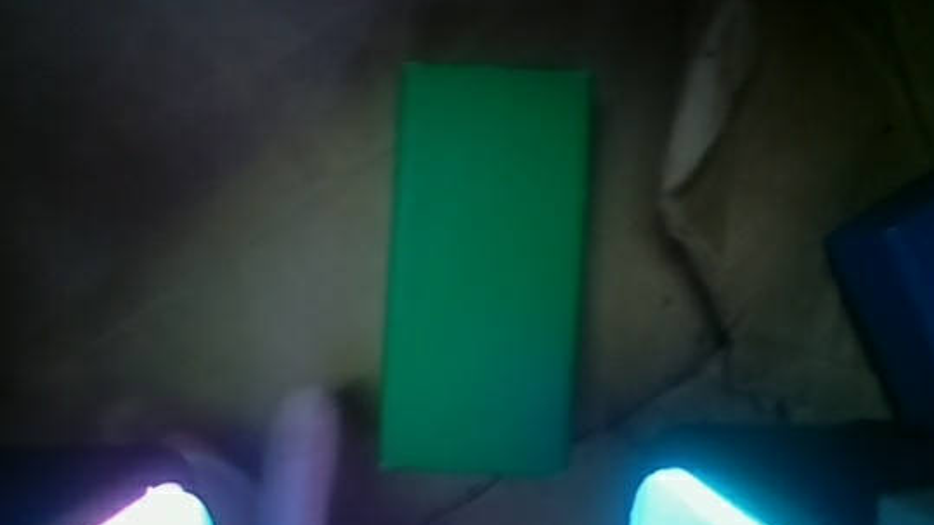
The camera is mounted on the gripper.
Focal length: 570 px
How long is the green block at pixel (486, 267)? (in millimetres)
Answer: Probably 55 mm.
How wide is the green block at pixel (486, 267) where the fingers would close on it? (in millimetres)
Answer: Just about 26 mm.
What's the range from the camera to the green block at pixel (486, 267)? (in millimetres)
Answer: Somewhere near 77 mm.
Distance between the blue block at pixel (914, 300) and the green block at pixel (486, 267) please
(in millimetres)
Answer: roughly 59 mm
